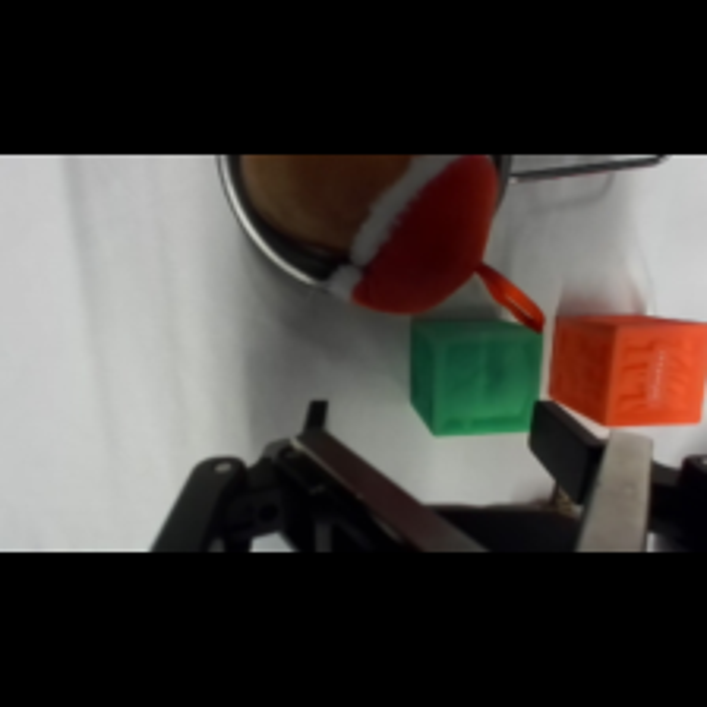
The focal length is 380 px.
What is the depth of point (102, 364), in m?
0.223
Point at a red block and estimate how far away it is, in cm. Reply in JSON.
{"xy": [629, 367], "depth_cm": 18.6}
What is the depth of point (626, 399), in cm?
18.9
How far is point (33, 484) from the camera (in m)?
0.232
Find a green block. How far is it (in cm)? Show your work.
Position in the image: (475, 374)
Edges: (411, 377), (538, 377)
Size in the image = 538 - 411 = 127 px
Real size: about 6.7 cm
Depth = focal length * real size / size in the image = 380 * 6.7 / 127 = 20.0 cm
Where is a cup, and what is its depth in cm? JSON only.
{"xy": [285, 238], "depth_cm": 17.0}
